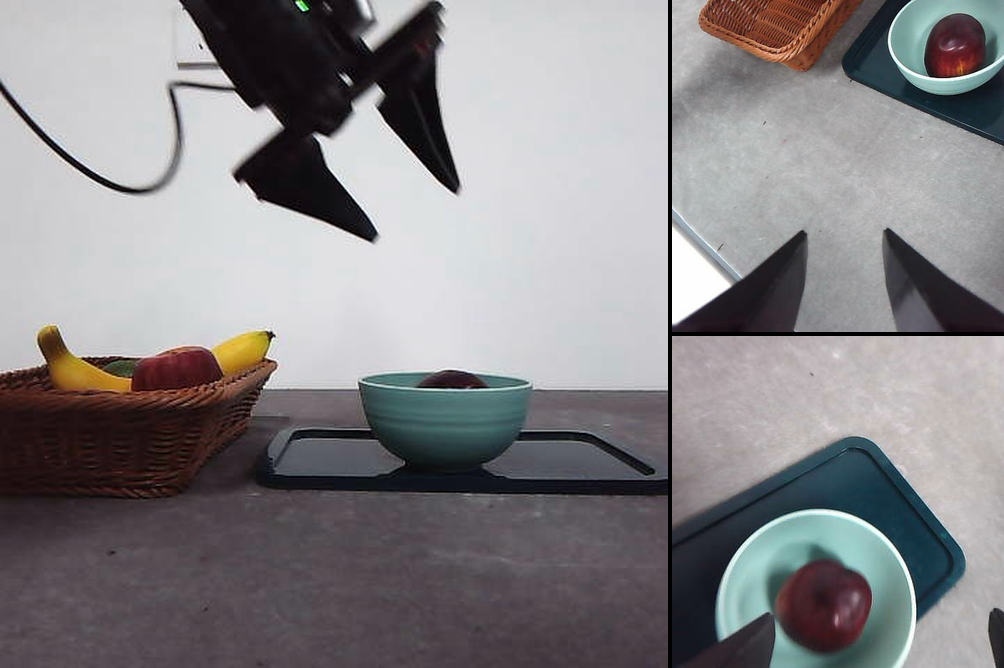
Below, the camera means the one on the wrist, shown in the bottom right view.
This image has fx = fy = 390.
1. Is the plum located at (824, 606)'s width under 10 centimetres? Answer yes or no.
yes
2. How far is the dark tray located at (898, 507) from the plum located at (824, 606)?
13.6 centimetres
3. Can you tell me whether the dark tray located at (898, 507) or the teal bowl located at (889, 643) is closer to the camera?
the teal bowl
